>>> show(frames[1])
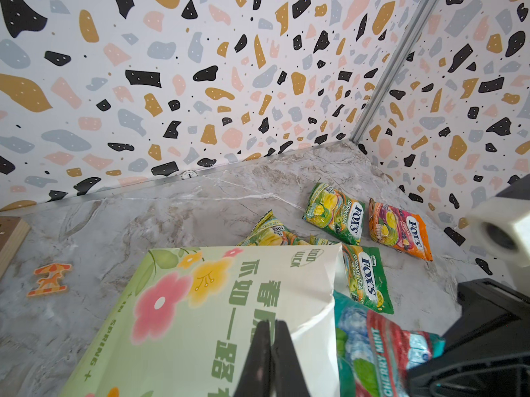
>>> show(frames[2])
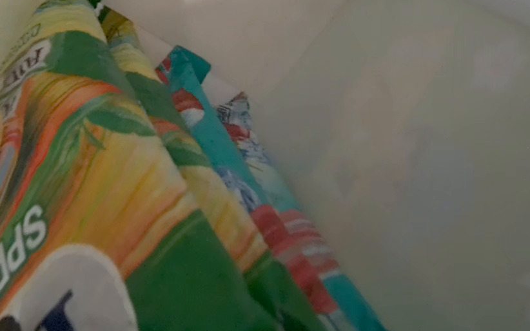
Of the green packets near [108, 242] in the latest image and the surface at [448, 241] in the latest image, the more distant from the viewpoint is the surface at [448, 241] in the latest image.
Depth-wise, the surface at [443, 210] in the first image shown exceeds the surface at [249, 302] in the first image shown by 489 millimetres.
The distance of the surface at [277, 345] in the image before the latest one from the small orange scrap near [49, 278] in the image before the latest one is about 440 millimetres.
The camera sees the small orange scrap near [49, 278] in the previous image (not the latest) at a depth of 353 millimetres.
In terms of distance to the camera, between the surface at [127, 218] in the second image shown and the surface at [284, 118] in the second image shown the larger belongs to the surface at [284, 118] in the second image shown.
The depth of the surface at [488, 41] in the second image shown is 173 millimetres.
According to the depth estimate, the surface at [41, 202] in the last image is 102 millimetres from the camera.
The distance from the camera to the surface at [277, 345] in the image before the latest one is 76 millimetres.
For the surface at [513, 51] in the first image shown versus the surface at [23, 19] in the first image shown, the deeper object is the surface at [513, 51] in the first image shown.
